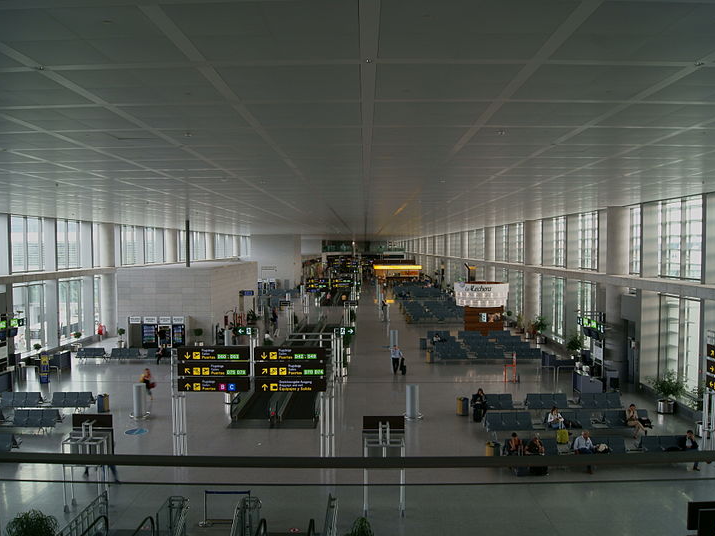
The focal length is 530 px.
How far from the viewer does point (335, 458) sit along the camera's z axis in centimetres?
277

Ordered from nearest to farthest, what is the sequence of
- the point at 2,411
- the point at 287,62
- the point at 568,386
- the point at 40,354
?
the point at 287,62 < the point at 2,411 < the point at 568,386 < the point at 40,354

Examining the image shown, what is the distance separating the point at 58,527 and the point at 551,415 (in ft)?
43.2

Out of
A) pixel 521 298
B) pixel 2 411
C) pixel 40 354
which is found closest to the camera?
pixel 2 411

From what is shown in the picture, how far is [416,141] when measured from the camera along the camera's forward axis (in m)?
9.33

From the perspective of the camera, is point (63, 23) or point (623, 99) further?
point (623, 99)

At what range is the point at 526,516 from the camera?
7264 millimetres

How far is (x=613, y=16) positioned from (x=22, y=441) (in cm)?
1769

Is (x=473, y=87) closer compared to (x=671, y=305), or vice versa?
(x=473, y=87)

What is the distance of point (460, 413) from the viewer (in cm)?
1722

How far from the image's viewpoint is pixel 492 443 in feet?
43.0

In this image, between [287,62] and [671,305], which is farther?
[671,305]

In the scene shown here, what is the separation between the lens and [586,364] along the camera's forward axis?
79.7 feet

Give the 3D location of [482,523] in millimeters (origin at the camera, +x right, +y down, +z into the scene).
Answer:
(1582, 3231, 6702)

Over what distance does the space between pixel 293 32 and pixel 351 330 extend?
71.7 ft

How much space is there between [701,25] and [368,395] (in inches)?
661

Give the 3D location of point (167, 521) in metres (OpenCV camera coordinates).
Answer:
(-2.72, 3.63, 7.59)

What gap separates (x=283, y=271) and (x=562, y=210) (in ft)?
112

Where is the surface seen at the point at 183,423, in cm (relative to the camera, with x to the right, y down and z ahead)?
(-428, 383, 1305)

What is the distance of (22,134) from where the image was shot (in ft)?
27.8

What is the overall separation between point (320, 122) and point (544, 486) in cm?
680

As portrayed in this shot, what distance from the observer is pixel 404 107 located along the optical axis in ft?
23.2

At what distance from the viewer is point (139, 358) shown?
26.5 m
